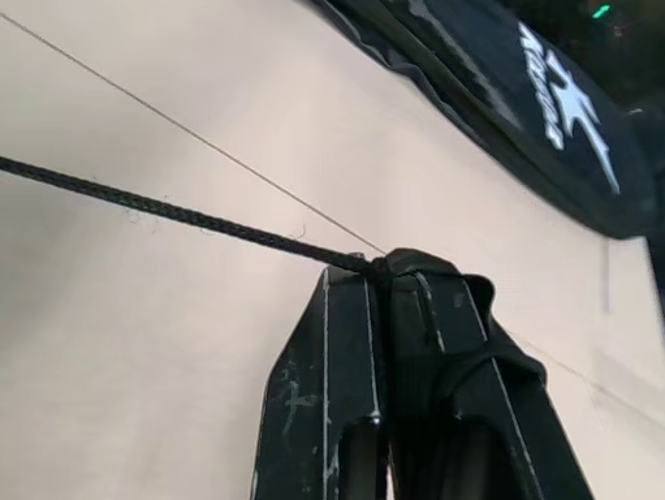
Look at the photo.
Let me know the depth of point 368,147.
35.8 cm
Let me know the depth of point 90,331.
18.7 cm
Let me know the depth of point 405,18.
41.5 cm
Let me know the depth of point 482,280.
7.8 cm
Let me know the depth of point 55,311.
18.4 cm
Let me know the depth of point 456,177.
40.9 cm
